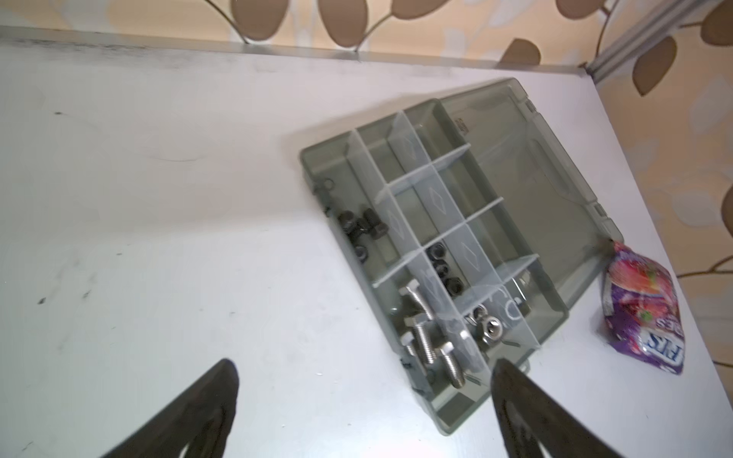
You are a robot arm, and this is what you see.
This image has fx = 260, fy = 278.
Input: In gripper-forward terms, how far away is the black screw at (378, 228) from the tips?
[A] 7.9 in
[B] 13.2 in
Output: A
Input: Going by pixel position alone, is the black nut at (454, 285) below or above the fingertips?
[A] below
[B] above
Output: B
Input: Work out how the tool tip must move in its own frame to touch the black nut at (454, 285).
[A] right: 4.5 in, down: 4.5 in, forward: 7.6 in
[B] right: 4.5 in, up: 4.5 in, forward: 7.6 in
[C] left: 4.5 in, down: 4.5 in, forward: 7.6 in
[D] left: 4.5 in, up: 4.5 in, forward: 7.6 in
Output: A
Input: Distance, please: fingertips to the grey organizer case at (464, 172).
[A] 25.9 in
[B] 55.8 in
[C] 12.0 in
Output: C
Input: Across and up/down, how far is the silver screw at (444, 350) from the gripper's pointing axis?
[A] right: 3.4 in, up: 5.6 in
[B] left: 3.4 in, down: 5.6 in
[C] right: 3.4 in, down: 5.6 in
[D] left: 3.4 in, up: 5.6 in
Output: C
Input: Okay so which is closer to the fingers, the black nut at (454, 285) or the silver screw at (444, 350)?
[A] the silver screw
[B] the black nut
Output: A
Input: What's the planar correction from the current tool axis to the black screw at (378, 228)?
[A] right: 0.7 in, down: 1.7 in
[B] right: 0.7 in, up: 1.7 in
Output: A
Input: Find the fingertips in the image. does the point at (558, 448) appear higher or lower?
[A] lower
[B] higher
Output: A
